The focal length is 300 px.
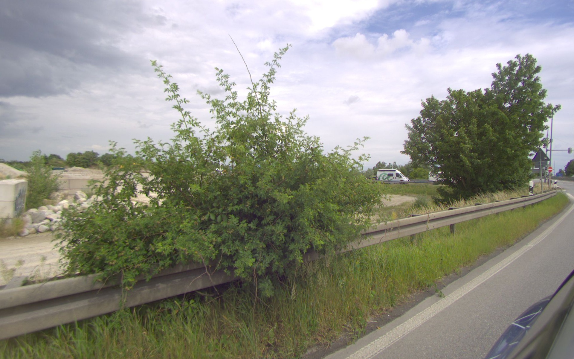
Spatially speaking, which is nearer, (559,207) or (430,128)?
(559,207)

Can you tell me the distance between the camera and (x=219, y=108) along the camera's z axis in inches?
133

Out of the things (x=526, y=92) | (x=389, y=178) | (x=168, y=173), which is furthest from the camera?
(x=389, y=178)

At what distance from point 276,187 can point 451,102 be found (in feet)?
67.5

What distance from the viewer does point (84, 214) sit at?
236 cm

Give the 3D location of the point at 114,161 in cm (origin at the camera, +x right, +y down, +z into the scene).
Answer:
(-146, -12, 257)

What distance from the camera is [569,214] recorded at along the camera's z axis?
473 inches

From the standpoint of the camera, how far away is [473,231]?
6883 millimetres

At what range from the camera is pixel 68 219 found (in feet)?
7.64

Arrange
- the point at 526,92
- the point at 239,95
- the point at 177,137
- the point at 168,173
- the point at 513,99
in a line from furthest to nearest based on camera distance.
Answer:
1. the point at 513,99
2. the point at 526,92
3. the point at 239,95
4. the point at 168,173
5. the point at 177,137

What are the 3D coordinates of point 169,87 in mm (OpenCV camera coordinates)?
(-1080, -811, 2813)

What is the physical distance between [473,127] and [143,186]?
20843mm

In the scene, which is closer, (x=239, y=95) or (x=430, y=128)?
(x=239, y=95)

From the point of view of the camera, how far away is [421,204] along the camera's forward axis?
27.4 metres

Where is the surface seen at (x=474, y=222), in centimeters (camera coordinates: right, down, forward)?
(512, 119, 795)

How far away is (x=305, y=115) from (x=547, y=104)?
20.9 metres

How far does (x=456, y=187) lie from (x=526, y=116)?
6.23m

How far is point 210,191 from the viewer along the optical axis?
269 cm

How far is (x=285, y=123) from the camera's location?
3.74 m

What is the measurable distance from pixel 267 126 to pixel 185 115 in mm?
921

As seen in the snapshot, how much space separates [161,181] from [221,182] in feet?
1.80

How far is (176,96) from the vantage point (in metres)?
2.86

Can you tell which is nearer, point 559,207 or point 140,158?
point 140,158
